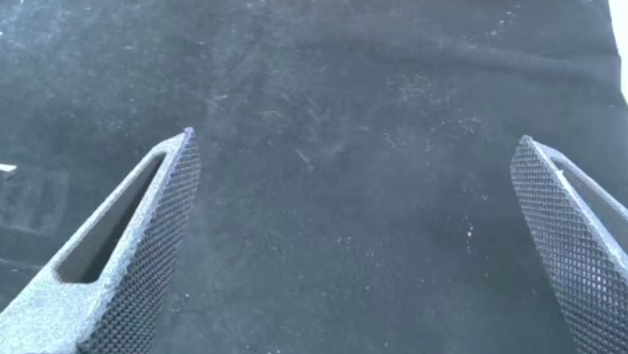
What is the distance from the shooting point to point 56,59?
1.174ft

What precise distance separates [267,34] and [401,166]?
164mm

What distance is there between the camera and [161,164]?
0.115m

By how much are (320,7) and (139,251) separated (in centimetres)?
34.7

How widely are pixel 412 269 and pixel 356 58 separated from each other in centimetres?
18.4

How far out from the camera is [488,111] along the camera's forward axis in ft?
1.194

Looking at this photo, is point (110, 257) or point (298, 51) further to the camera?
point (298, 51)

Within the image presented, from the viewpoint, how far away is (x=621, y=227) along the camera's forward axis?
0.309 feet

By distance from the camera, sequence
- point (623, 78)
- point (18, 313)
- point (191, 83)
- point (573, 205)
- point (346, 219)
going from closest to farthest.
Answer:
point (18, 313) < point (573, 205) < point (346, 219) < point (191, 83) < point (623, 78)

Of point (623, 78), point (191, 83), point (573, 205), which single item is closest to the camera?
point (573, 205)

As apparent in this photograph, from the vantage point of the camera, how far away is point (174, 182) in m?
0.112

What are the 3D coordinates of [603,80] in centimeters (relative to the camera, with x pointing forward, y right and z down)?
(38.1, 26.1, -8.7)

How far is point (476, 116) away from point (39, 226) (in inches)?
13.63

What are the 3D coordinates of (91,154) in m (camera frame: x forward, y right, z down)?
(0.332, -0.169, -0.017)

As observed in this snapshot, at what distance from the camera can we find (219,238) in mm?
315

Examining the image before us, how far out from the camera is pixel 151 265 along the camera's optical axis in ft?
0.320

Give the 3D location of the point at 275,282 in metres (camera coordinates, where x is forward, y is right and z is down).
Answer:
(0.306, -0.026, 0.074)

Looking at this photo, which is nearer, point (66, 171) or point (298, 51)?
point (66, 171)

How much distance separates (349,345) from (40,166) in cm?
26.0

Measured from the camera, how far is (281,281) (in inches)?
12.06

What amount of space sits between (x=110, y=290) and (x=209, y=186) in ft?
0.822

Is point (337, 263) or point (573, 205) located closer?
point (573, 205)

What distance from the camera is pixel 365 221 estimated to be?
1.066 feet
